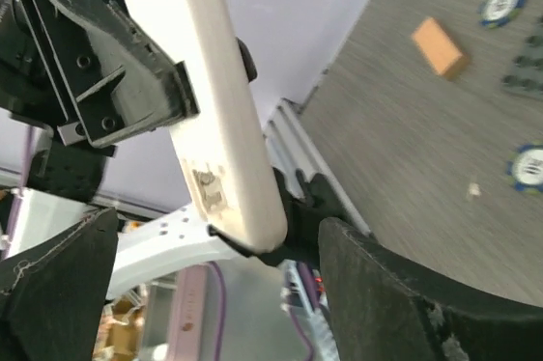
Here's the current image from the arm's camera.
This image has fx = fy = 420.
Prompt: Could you estimate how far the blue disc at 539,163 is from the fingertips of the gripper?
a: 10.6 in
b: 15.4 in
Response: a

